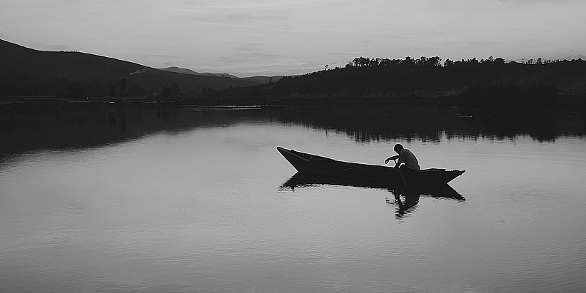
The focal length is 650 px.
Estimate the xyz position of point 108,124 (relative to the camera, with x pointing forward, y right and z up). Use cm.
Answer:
(6823, -1953, 234)

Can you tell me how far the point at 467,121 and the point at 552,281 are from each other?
6023 centimetres

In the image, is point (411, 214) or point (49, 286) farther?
point (411, 214)

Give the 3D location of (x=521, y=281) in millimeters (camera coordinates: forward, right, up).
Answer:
(11632, 4032, -2396)

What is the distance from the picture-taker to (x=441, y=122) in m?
69.6

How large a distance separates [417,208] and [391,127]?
139ft

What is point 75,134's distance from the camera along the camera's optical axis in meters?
51.2

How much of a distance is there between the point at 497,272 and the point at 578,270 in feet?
5.11

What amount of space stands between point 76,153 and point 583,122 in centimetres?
4715

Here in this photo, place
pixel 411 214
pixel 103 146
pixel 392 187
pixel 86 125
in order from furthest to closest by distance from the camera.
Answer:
pixel 86 125 → pixel 103 146 → pixel 392 187 → pixel 411 214

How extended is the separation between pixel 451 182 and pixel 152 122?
53508 millimetres

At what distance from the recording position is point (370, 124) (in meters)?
67.0

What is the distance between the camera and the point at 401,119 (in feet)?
259

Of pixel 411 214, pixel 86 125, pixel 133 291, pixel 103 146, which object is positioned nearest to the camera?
pixel 133 291

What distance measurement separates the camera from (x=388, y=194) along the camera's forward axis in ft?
70.7

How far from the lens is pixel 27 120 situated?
74806 mm

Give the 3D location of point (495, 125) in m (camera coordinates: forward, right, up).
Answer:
(59.86, 18.41, 1.88)

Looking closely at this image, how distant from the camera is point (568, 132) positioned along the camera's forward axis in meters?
48.8

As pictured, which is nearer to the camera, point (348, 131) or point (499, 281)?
point (499, 281)

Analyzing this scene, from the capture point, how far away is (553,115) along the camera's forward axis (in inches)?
2978

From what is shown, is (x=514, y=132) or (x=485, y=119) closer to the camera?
(x=514, y=132)

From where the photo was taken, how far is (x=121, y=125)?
65236 millimetres

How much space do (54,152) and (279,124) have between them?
1462 inches
